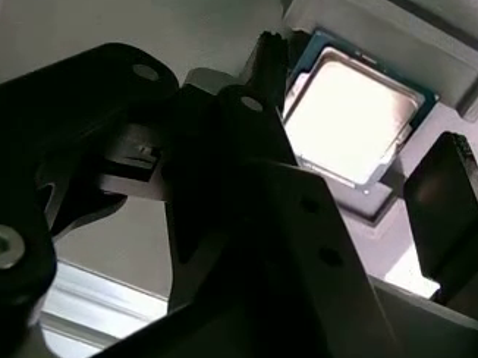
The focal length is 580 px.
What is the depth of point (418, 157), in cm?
17.5
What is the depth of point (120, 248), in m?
0.198
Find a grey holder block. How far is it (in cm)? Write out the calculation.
Location: (336, 0)
Edge pixels: (385, 65), (416, 7)
Size in the image = √((416 - 385)² + (65 - 7)²) = 66 px
True size ≈ 1.6 cm
Distance = focal length · true size / size in the image = 580 · 1.6 / 66 = 14.1 cm
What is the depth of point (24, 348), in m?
0.066
